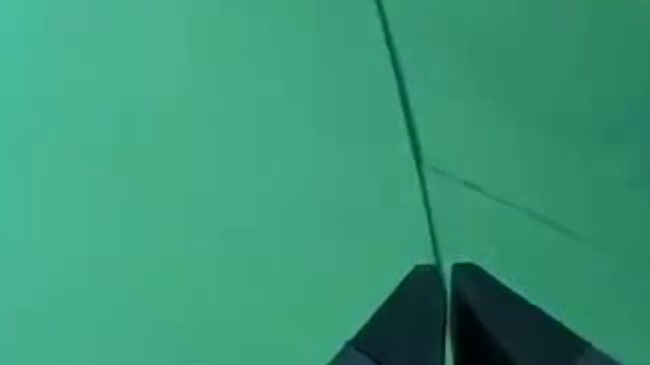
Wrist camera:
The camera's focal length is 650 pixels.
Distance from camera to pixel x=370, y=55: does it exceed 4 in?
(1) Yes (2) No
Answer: (1)
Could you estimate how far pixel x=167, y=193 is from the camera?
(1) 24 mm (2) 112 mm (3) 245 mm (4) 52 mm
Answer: (3)
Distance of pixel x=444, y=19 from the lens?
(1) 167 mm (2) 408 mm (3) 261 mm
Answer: (3)
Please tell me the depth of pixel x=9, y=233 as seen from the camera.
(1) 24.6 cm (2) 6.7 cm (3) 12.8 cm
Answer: (1)
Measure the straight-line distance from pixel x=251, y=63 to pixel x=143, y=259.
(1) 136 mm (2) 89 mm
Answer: (2)
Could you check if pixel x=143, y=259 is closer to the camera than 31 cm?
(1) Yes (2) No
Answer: (1)
